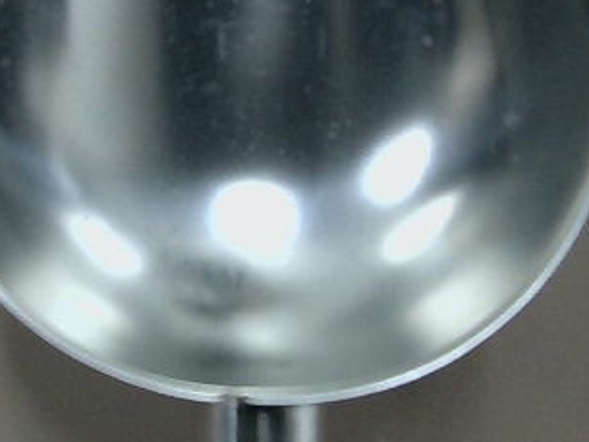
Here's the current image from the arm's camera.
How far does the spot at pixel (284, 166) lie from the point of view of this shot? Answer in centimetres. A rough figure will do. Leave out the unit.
17
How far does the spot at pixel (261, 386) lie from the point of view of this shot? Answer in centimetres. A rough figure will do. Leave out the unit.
15
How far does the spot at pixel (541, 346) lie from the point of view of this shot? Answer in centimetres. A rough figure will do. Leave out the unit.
20
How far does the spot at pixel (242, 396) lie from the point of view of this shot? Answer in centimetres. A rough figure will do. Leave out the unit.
15
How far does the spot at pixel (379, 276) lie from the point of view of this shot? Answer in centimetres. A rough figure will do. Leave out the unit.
17
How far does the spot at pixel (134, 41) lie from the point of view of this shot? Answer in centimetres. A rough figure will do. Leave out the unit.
16
